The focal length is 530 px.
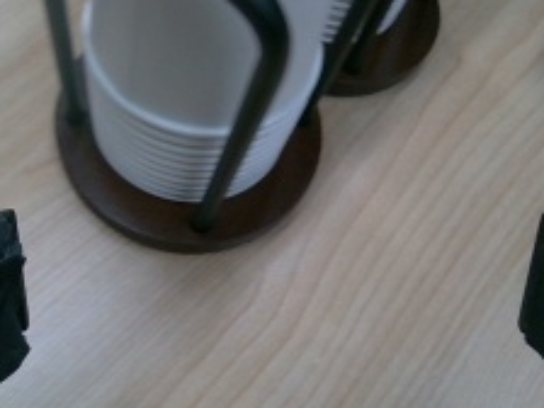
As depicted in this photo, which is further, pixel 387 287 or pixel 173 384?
pixel 387 287

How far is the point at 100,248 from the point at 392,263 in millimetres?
115

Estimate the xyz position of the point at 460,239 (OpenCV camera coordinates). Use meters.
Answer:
(0.078, 0.015, 0.229)

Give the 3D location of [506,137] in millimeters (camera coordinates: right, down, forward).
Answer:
(108, -31, 259)

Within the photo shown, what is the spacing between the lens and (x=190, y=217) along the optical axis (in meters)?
0.191

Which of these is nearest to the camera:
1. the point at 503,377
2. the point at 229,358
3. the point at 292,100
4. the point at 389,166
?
the point at 292,100

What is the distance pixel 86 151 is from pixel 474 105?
0.181 m

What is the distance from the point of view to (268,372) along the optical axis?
18.8 cm

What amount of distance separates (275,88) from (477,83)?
19.0 cm

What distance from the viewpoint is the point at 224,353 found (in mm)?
187

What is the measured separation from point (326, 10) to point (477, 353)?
14.3 cm

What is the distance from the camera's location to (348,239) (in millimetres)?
217

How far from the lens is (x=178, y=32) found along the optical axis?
12.5 cm

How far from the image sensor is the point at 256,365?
0.616 feet

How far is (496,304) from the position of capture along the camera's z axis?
0.722ft

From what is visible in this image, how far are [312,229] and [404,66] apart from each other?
9.1cm

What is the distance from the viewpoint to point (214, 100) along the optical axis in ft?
0.469

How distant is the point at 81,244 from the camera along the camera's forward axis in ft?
0.627

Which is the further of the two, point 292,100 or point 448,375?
point 448,375

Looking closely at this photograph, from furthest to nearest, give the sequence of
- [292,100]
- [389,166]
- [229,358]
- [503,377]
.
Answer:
[389,166], [503,377], [229,358], [292,100]

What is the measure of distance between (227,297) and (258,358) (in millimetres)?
25

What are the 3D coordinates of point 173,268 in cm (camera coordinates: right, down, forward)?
(-3.7, 2.4, 19.5)
